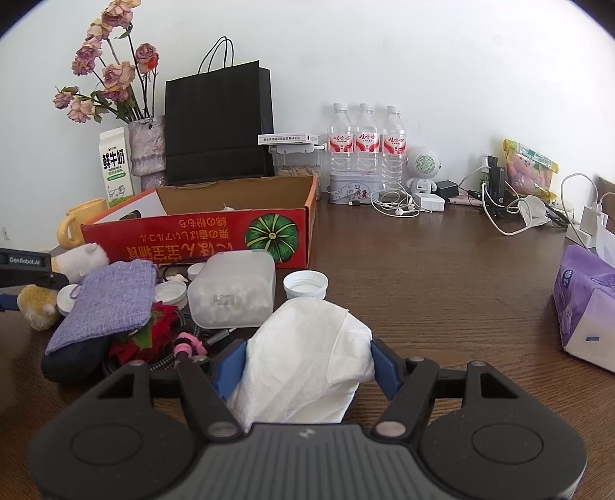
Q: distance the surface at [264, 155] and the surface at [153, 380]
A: 22.6 in
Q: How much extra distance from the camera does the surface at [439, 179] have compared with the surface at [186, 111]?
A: 4.7 in
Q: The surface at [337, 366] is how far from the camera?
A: 4.7 in
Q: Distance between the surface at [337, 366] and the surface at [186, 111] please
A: 26.0 in
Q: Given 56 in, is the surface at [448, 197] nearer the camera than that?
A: Yes
